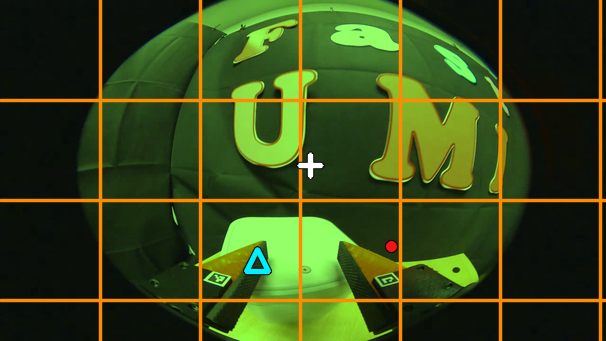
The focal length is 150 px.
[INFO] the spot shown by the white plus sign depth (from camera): 40.0 cm
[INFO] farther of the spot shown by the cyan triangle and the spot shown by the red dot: the spot shown by the red dot
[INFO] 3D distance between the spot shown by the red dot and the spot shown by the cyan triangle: 47.3 cm
